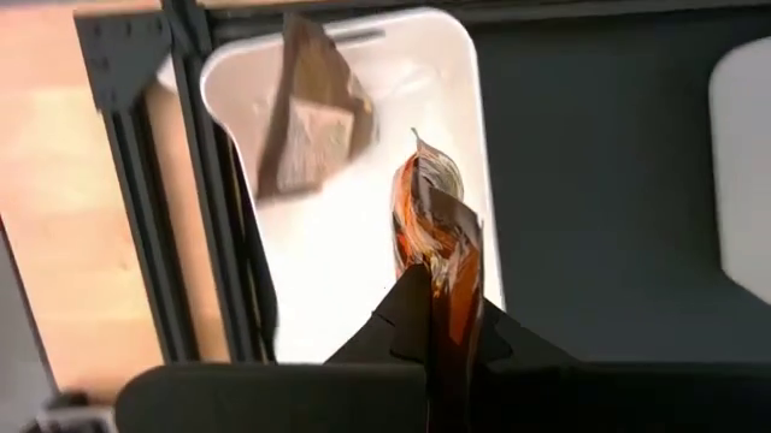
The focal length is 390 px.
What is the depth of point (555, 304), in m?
0.307
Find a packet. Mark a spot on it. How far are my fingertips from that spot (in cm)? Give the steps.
Where the fingertips would meet: pixel (425, 288), depth ≈ 11.0 cm
Packet: pixel (322, 119), depth ≈ 19.5 cm
Ahead = object depth - fingertip depth = 19.5 - 11.0 = 8.5 cm
Right of the fingertips ≈ -4.3 cm
Down from the fingertips ≈ -7.0 cm
Total distance = sqrt(ahead^2 + right^2 + down^2) = sqrt(8.5^2 + (-4.3)^2 + (-7.0)^2) = 11.8 cm
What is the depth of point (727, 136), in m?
0.260
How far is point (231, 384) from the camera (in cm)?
3.4
